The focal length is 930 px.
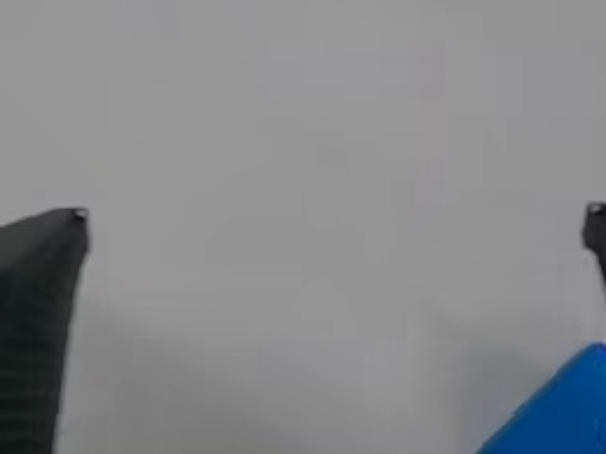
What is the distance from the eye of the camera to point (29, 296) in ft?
0.257

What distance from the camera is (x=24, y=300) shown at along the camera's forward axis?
0.077 meters

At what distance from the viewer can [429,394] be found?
0.519 ft

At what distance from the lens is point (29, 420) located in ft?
0.256

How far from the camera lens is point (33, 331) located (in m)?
0.080

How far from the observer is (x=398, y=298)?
166mm

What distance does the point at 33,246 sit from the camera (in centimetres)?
8.4

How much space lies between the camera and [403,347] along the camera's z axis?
6.34 inches
